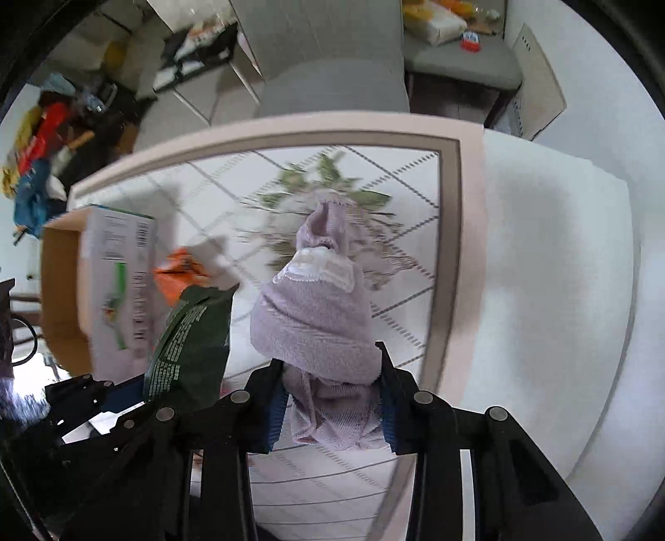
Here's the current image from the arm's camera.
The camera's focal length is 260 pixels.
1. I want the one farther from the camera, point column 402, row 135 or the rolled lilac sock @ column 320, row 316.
Point column 402, row 135
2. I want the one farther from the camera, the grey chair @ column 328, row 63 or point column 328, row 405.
The grey chair @ column 328, row 63
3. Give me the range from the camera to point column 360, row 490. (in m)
~0.275 metres
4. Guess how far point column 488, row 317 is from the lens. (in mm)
~236 millimetres
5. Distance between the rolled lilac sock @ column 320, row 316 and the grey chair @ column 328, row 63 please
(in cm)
~77.4 centimetres
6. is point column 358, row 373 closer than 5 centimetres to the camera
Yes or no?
No
